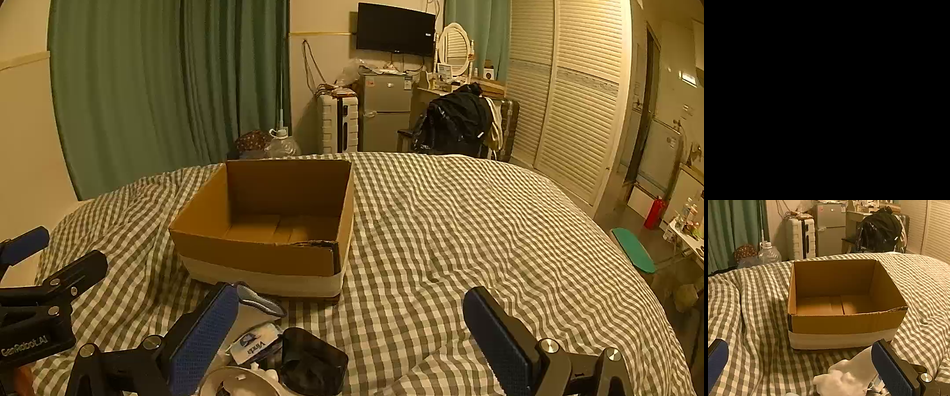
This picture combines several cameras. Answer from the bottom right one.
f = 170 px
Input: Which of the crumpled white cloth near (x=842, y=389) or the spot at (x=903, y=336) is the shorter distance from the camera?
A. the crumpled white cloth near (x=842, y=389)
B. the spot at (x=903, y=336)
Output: A.
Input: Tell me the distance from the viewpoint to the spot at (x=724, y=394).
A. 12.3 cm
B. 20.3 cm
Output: B.
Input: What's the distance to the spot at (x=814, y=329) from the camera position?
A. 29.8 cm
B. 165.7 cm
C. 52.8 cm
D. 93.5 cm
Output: A.
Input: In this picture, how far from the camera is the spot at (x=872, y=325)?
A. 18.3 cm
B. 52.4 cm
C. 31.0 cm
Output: C.
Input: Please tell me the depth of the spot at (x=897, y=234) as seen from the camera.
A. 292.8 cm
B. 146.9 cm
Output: B.
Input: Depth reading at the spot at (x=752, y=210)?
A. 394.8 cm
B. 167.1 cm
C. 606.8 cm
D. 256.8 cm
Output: B.
